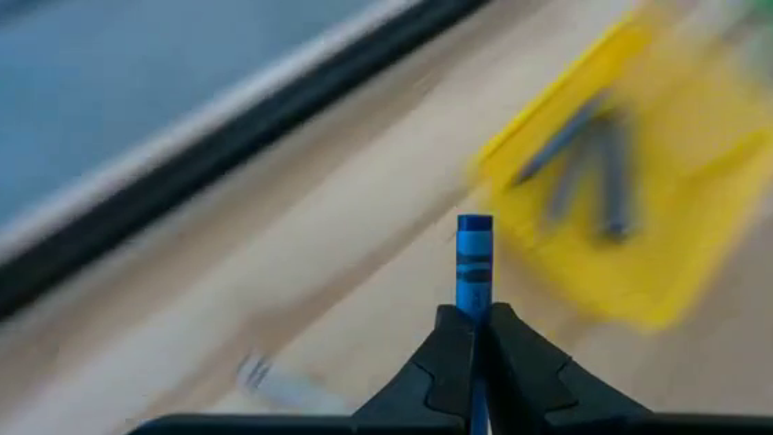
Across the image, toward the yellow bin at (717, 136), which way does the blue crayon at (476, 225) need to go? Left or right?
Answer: right
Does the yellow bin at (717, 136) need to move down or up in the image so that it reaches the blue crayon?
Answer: down
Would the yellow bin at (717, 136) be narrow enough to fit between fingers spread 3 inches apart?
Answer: Nope.
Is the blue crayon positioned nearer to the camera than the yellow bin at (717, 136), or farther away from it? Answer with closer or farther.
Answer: closer
